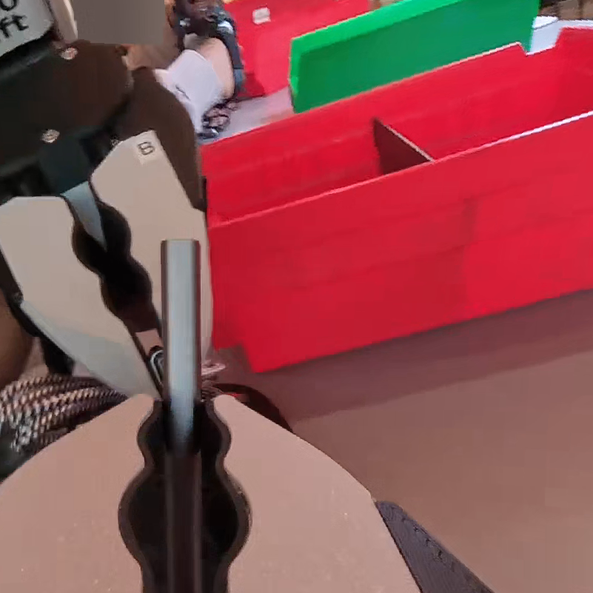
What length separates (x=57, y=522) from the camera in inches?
3.12

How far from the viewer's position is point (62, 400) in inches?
7.83

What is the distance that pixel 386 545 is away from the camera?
0.277ft

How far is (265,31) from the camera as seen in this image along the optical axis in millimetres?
1325

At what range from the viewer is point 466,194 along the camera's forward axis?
0.348 m

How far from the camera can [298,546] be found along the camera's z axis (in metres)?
0.081

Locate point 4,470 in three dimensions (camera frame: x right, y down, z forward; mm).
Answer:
(-159, 94, 292)

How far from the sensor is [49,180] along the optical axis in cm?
21.7

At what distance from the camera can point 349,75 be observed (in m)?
0.860

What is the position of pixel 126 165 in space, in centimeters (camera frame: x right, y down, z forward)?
(-5.9, -4.1, 20.7)

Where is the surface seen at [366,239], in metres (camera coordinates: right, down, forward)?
(0.033, -0.025, 0.351)

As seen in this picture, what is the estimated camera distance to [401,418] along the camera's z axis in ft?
1.048
